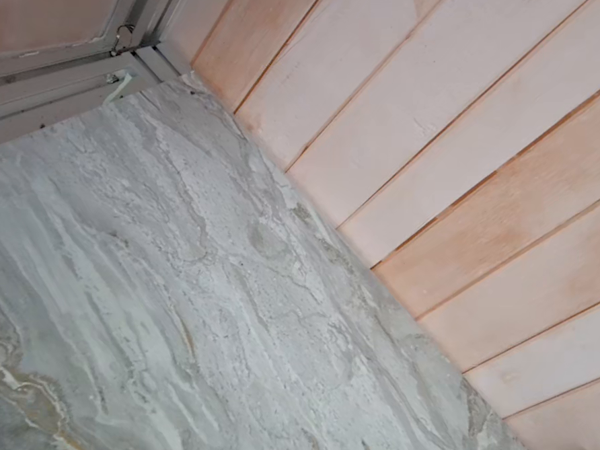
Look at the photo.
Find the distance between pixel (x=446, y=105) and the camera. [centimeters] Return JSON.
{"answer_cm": 37.4}

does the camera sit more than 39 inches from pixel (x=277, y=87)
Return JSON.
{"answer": false}

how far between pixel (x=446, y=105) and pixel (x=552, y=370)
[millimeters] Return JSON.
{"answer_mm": 243}

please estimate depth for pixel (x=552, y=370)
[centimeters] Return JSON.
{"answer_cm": 42.3}

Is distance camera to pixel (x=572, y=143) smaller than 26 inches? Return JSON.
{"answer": true}

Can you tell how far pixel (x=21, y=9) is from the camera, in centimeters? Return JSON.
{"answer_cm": 29.1}

